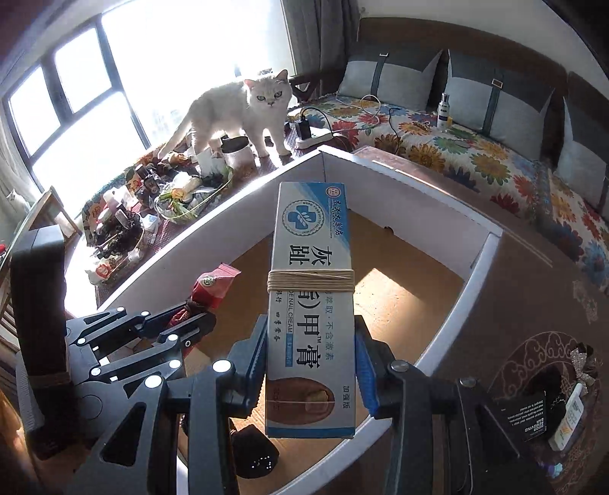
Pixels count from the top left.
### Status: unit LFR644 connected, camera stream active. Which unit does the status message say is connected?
LFR644

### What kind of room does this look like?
A living room

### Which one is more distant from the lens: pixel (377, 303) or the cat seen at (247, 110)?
The cat seen at (247, 110).

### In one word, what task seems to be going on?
Sorting

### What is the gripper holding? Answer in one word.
Box

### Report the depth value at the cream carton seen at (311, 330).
100 mm.

